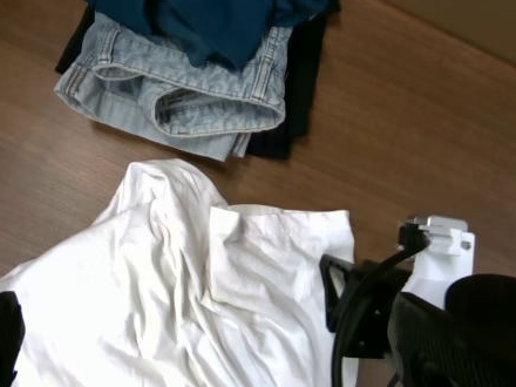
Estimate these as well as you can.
1. Report the distance the blue garment at (209,7) lies ahead of the fingertips along the gripper's heading. Measure in cm.
31.0 centimeters
2. The blue garment at (209,7) relative to the end effector axis, up/down, as seen from the wrist camera? Measure in cm.
5.8 centimeters up
